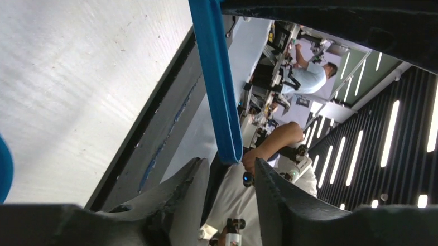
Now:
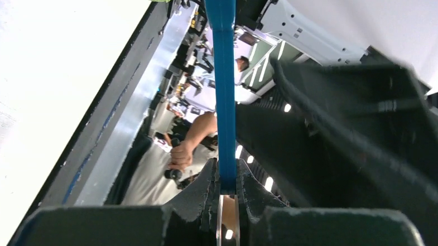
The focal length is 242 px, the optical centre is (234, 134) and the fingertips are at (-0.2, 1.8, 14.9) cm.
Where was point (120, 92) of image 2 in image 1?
[189, 88]
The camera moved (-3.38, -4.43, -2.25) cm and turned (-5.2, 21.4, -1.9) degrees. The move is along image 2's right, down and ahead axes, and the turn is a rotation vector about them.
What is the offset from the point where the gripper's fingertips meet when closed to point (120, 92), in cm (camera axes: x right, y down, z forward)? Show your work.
In image 1: (189, 88)
Lens distortion: small
With the camera's turn undone = (189, 88) rotated by (5.2, -21.4, 1.9) degrees = (83, 52)
Disparity in y = 52 - 92 = -40 px
Pixels from centre = 52 - 134 = -82 px
Depth = (focal length × move down - pixels from centre × move ahead) / disparity = (242 × (-4.43) - (-82) × (-2.25)) / (-40) = (-1072.06 - 184.5) / (-40) = -1256.56 / (-40) = 31.4 cm
Right of the camera ≈ -15.0 cm
Down from the camera ≈ -5.5 cm
Offset = (right, down, depth) - fingertips = (-15.0, -5.5, 31.4) - (-0.2, 1.8, 14.9) = (-14.8, -7.3, 16.5) cm
Would the fingertips close on that exact spot? no
